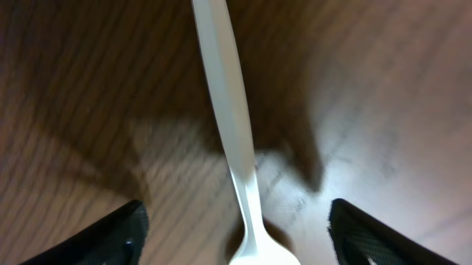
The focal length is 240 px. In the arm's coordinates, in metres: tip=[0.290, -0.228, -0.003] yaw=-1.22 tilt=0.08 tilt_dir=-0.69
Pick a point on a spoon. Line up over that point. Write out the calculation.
Spoon: pixel (259, 250)
Where the gripper would land: (232, 204)
Gap right in the picture ≈ 0.013 m
Gap up in the picture ≈ -0.024 m
Picture right, in the arm's axes = (cos(yaw), sin(yaw)) = (cos(-1.22), sin(-1.22)) = (0.344, -0.939)
Picture up, in the arm's axes = (-sin(yaw), cos(yaw)) = (0.939, 0.344)
Move = gap right × picture right + gap up × picture up = 0.013 × (0.344, -0.939) + (-0.024) × (0.939, 0.344) = (-0.018, -0.020) m
Goal = tip + move = (0.290, -0.228) + (-0.018, -0.020) = (0.272, -0.248) m
Length of the move = √((-0.018)² + (-0.020)²) = 0.027 m
Lined up before the move (within 0.02 m)? 0.027 ≥ 0.02, so no
